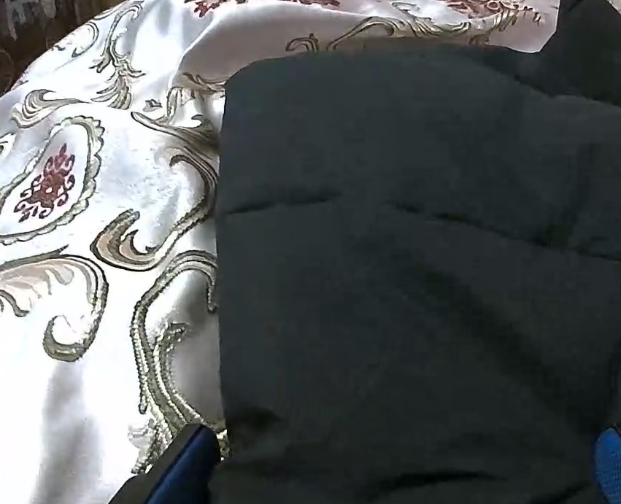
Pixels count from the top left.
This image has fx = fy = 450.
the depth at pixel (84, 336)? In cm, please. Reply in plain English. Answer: Pixel (84, 336) appears at a camera distance of 13.2 cm.
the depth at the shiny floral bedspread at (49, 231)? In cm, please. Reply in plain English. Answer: The shiny floral bedspread at (49, 231) appears at a camera distance of 16.9 cm.
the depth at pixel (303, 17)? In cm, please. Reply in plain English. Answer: Pixel (303, 17) appears at a camera distance of 29.6 cm.
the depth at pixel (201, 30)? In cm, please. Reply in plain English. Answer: Pixel (201, 30) appears at a camera distance of 27.7 cm.
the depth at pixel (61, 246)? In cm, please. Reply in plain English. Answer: Pixel (61, 246) appears at a camera distance of 16.2 cm.
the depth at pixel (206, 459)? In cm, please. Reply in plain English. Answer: Pixel (206, 459) appears at a camera distance of 10.0 cm.
